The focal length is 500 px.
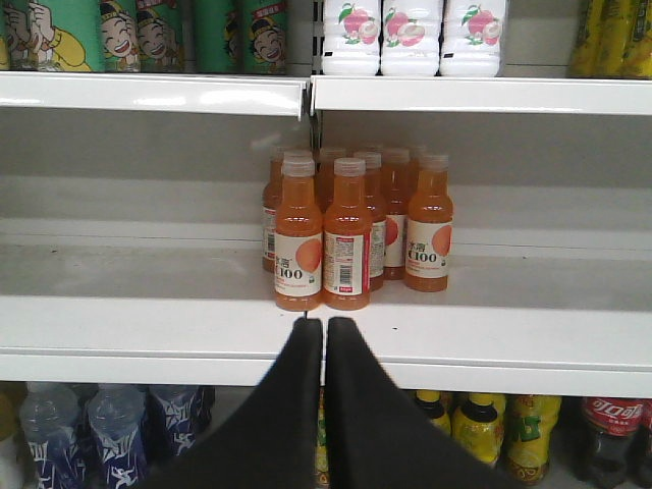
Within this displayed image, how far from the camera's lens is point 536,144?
81.6cm

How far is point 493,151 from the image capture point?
822 millimetres

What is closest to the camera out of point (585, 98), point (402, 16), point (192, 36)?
point (585, 98)

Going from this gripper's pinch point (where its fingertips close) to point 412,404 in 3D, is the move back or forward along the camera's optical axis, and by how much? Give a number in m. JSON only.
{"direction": "back", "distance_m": 0.039}

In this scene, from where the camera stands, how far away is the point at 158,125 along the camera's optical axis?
32.33 inches

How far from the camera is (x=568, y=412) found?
2.662 feet

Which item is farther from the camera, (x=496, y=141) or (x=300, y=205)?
(x=496, y=141)

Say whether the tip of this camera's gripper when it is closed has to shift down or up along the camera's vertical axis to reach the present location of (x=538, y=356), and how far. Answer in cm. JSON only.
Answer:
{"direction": "down", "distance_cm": 11.2}

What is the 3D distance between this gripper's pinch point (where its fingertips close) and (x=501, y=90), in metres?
0.40

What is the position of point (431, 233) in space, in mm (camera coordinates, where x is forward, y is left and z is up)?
(694, -148, -6)

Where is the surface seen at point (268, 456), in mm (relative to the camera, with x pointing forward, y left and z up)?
(65, 7, -29)

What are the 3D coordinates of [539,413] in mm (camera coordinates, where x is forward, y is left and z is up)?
(725, -307, -262)

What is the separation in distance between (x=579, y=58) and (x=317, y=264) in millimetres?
487

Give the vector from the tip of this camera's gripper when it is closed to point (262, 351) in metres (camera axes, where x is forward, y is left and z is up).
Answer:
(0.445, 0.069, -0.107)

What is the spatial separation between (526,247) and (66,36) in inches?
28.78

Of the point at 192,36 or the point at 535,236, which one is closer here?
the point at 192,36

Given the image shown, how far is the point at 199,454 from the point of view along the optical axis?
0.07m

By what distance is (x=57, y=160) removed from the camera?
843 millimetres

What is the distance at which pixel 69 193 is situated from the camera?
85.9 centimetres

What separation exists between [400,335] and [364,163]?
214 mm

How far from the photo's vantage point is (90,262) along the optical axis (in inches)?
31.58

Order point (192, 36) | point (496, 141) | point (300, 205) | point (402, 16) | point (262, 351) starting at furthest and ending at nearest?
point (496, 141) → point (192, 36) → point (300, 205) → point (262, 351) → point (402, 16)

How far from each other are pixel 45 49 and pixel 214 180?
0.38m

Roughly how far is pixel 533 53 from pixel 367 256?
0.42 m

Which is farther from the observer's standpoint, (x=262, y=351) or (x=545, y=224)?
(x=545, y=224)

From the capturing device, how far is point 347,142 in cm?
83.3

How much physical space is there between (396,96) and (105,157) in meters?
0.57
